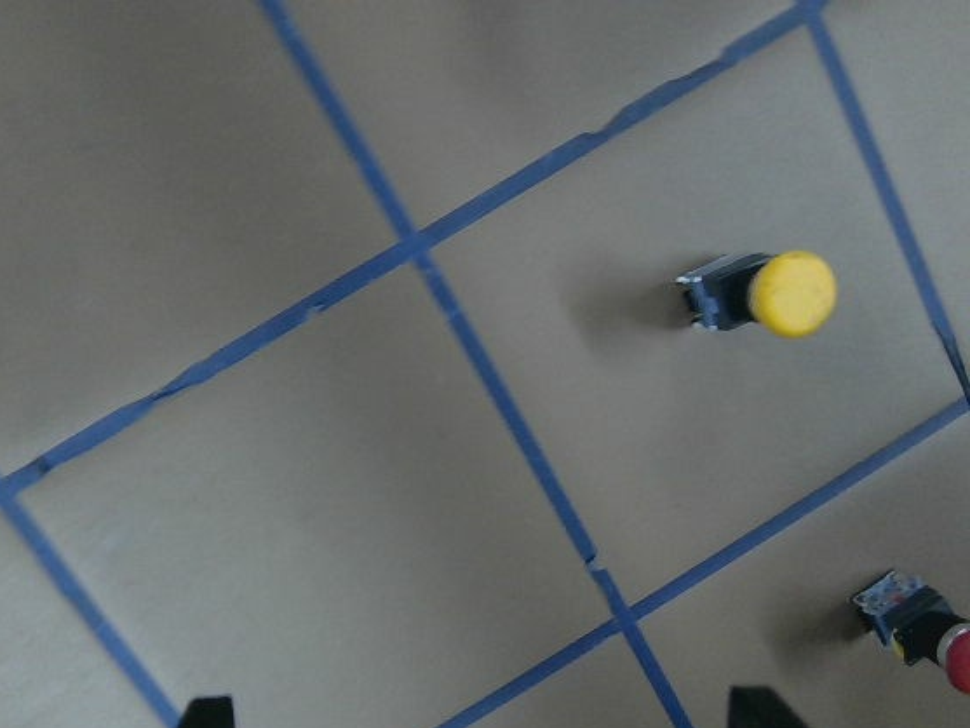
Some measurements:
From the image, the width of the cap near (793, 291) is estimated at 4.1 centimetres.
